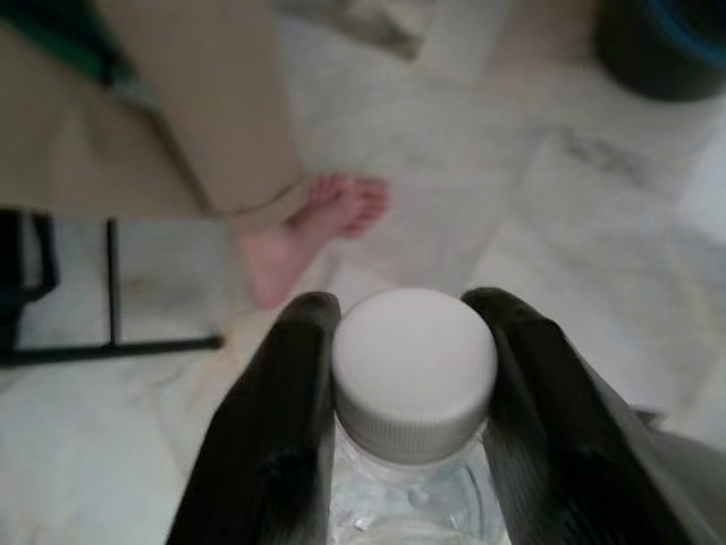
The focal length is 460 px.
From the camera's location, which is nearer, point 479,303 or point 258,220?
point 479,303

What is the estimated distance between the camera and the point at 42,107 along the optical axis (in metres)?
0.30

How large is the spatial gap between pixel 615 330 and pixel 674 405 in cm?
11.4

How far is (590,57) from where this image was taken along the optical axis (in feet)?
2.52

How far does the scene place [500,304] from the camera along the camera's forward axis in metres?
0.08

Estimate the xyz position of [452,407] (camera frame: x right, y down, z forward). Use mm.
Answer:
(13, 21, 70)

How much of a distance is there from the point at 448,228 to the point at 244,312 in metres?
0.35

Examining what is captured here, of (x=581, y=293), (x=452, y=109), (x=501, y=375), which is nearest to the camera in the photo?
(x=501, y=375)

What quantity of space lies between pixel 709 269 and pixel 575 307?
0.581ft

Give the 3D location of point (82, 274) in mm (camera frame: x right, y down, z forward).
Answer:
(-525, 6, 856)

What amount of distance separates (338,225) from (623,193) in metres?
0.41

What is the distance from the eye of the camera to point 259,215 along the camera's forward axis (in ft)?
1.58

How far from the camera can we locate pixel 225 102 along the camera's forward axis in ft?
1.27

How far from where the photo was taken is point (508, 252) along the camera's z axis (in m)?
0.66

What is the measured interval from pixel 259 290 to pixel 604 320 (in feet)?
1.51

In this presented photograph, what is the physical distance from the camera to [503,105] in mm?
749

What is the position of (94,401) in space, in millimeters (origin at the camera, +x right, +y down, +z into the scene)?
(-475, 230, 810)

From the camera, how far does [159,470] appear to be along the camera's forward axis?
75.5 centimetres

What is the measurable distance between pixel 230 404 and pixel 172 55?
35.9cm

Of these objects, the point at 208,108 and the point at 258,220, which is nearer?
the point at 208,108

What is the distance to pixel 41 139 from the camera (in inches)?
11.99

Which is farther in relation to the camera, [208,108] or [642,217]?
[642,217]

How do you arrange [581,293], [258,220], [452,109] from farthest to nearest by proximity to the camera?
[452,109] > [581,293] > [258,220]
